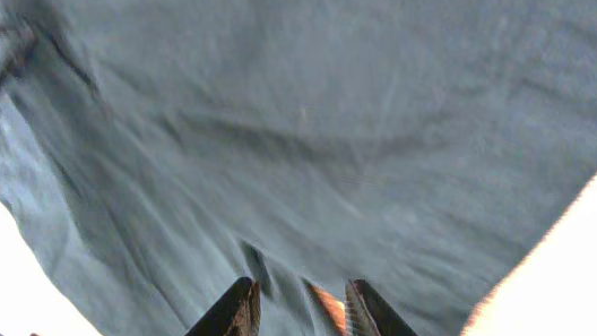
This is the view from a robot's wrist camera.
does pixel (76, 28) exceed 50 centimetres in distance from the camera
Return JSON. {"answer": false}
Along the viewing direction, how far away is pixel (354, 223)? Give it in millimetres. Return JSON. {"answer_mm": 228}
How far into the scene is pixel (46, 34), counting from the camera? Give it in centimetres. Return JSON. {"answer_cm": 32.9}
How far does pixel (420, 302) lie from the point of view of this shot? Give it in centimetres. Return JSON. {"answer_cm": 22.2}
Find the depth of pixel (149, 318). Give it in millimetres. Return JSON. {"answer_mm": 378}
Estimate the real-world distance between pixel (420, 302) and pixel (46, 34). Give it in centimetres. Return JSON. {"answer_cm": 37.9}
